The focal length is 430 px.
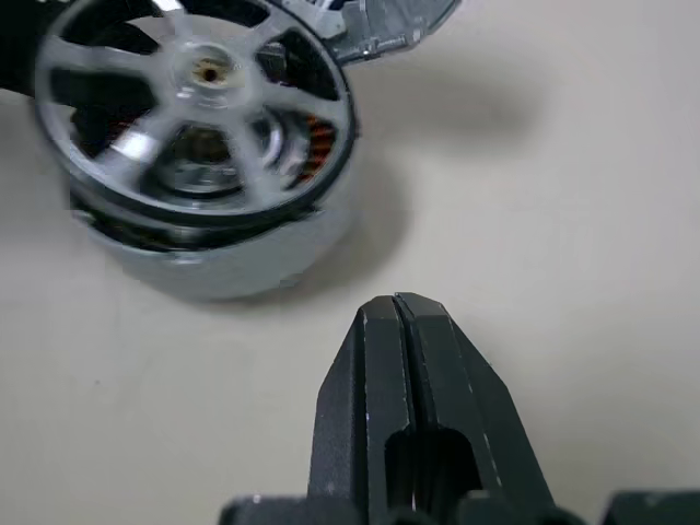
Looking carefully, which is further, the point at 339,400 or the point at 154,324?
the point at 154,324

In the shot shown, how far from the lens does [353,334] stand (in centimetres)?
8.0

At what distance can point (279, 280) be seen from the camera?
135 millimetres

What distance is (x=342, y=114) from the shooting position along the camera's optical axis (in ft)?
0.42

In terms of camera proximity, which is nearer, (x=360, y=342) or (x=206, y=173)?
(x=360, y=342)

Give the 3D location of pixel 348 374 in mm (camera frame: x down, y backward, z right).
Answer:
(19, -71, 0)

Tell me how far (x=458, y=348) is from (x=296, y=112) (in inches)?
3.37

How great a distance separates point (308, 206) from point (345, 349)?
0.06m

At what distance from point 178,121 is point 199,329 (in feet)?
0.21

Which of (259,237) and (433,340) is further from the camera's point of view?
(259,237)

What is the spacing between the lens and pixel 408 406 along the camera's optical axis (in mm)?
63

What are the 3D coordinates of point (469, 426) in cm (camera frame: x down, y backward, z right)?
(2.3, -6.0, 1.7)

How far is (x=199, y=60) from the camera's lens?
114 millimetres

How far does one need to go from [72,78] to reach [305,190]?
64 millimetres

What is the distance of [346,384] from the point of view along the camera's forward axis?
2.72 inches

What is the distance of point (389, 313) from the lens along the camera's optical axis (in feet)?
0.27

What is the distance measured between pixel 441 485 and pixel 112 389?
0.10 meters

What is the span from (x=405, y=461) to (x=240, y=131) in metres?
0.09

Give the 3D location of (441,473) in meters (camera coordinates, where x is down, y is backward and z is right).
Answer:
(0.032, -0.064, 0.014)

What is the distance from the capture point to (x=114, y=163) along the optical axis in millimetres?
107

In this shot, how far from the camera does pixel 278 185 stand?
11.8 cm
